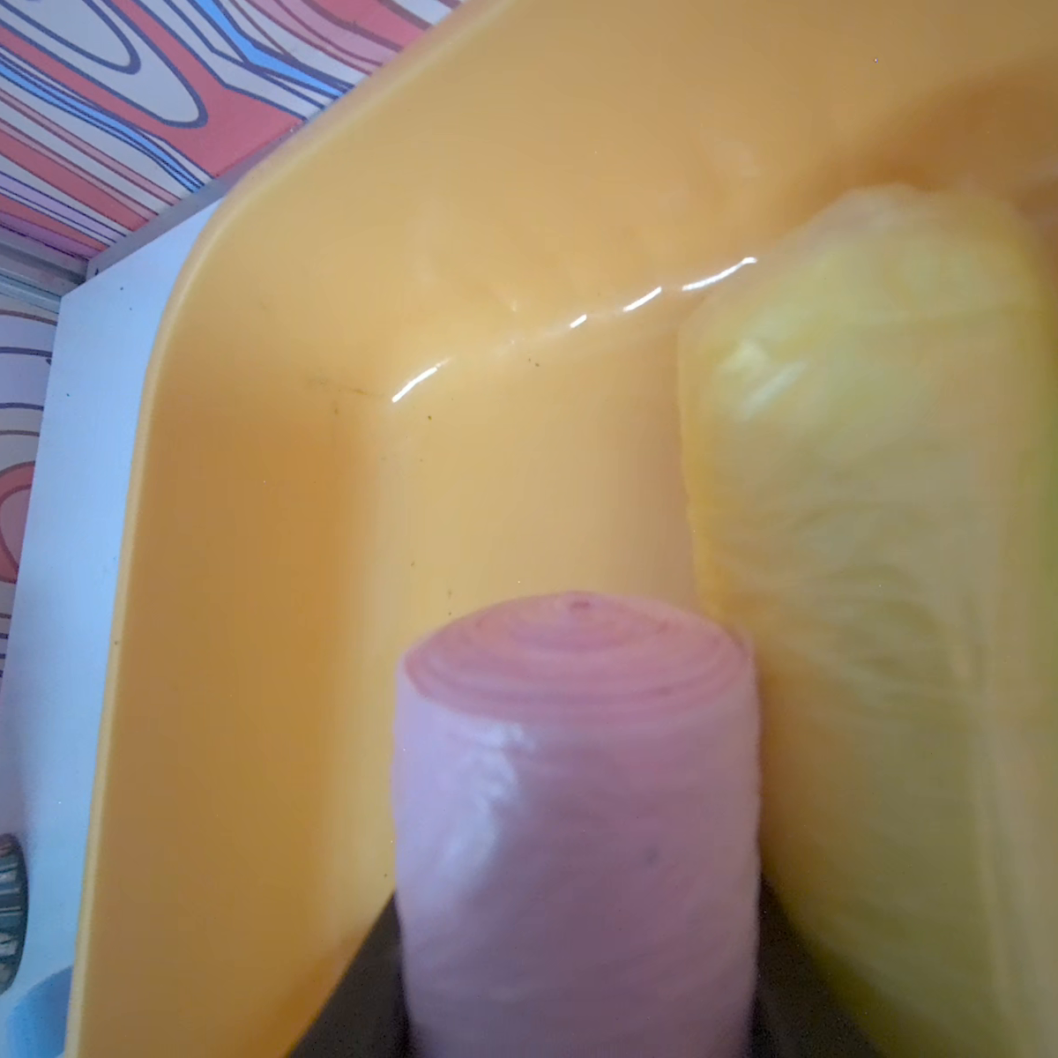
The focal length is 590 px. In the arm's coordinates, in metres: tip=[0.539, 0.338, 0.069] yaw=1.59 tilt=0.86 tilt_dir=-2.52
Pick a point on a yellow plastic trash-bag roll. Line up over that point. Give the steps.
Yellow plastic trash-bag roll: at (892, 516)
Going straight down, the gripper lands at: (575, 866)
Offset right in the image: about 0.050 m
Offset up in the image: about 0.045 m
Image right, in the arm's axes = (cos(yaw), sin(yaw)) = (cos(1.59), sin(1.59)) = (-0.019, 1.000)
Image up, in the arm's axes = (-sin(yaw), cos(yaw)) = (-1.000, -0.019)
Move = offset right * image right + offset up * image up = 0.050 * (-0.019, 1.000) + 0.045 * (-1.000, -0.019) = (-0.046, 0.049) m
Goal = tip + move = (0.539, 0.338) + (-0.046, 0.049) = (0.493, 0.387) m
Distance to move = sqrt((-0.046)^2 + 0.049^2) = 0.067 m
Lined up before the move (within 0.02 m)? 0.067 >= 0.02, so no
